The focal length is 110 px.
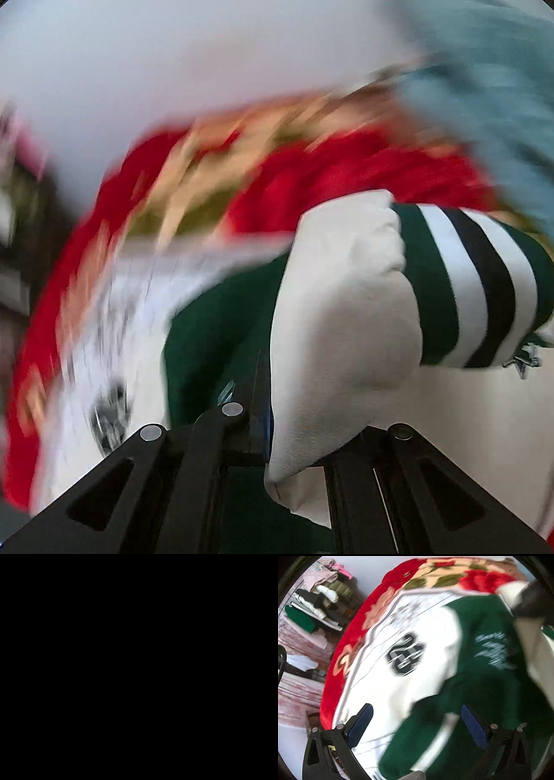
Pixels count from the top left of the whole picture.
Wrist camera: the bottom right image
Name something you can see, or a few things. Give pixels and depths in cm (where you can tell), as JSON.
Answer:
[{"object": "red floral blanket", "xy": [350, 646], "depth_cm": 47.2}, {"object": "green varsity jacket", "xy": [481, 687]}]

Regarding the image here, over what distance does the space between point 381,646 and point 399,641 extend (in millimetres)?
81

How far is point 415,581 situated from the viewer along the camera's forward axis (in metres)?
0.466

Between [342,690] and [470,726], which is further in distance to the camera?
[342,690]

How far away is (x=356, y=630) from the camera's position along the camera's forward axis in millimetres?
501

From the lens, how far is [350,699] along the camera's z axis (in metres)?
0.369

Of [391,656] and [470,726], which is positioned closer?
[470,726]

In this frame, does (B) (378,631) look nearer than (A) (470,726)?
No

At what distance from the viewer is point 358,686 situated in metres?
0.366

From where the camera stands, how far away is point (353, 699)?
0.359 m

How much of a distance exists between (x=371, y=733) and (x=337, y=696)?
0.304 meters

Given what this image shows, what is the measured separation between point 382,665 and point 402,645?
0.305 ft

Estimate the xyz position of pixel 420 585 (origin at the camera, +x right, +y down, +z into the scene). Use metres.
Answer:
(0.027, -0.461, 0.432)

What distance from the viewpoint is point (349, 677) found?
1.328 feet

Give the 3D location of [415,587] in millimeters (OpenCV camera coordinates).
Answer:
(0, -455, 441)

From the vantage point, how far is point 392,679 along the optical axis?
0.308 meters

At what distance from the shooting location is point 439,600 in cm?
34.6

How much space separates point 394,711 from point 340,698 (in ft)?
1.045
